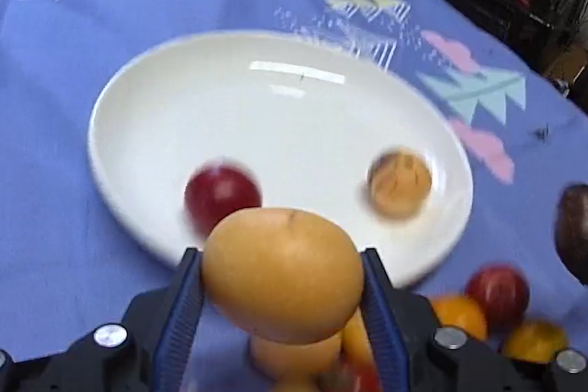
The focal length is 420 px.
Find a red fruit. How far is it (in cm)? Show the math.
Location: (222, 195)
Opposite edges: (186, 212), (250, 176)
Span in the image = sqrt((250 - 186)**2 + (212 - 176)**2) = 73 px
Real span ~ 3.8 cm
Depth = focal length * real span / span in the image = 420 * 3.8 / 73 = 21.9 cm
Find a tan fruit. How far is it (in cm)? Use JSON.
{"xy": [399, 181], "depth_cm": 24.6}
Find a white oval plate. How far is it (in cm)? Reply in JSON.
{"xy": [280, 99], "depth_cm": 34.4}
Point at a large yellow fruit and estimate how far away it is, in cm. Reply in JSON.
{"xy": [283, 277], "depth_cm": 10.1}
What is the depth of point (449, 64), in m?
0.47
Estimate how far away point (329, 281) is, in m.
0.10
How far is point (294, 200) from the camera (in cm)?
26.2
